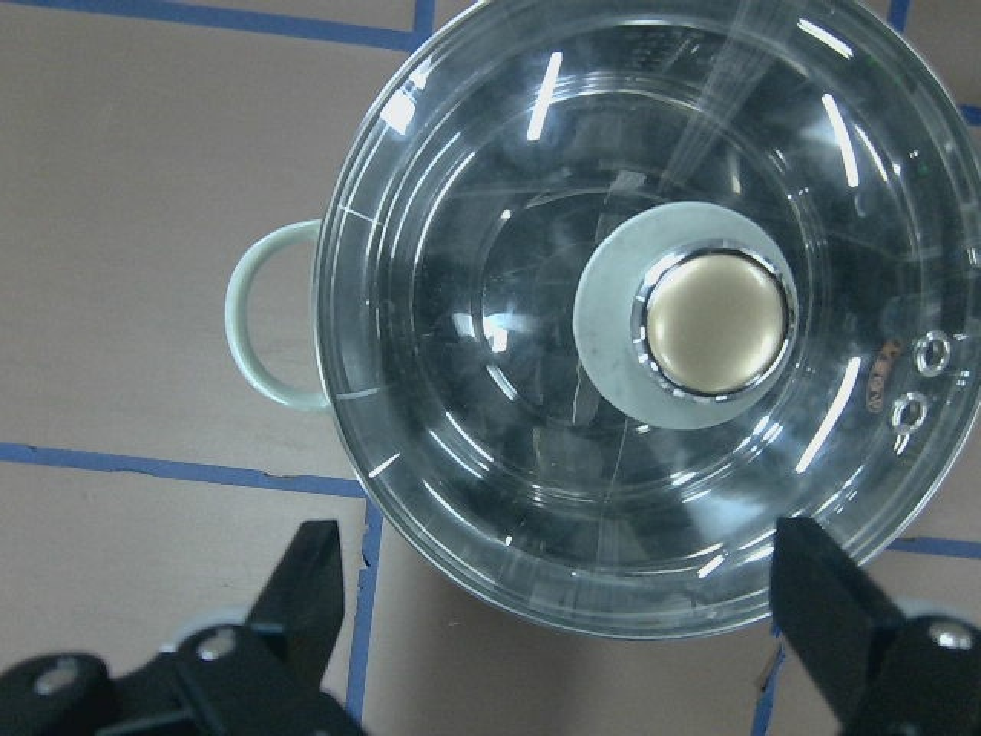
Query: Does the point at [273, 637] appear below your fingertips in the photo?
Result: Yes.
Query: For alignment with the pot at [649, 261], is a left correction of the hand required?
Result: No.
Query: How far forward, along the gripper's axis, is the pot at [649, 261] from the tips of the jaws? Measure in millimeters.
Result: Roughly 62 millimeters.
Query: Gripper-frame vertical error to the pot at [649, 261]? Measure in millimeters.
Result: Up by 57 millimeters.
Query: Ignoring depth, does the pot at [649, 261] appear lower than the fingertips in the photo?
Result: No.
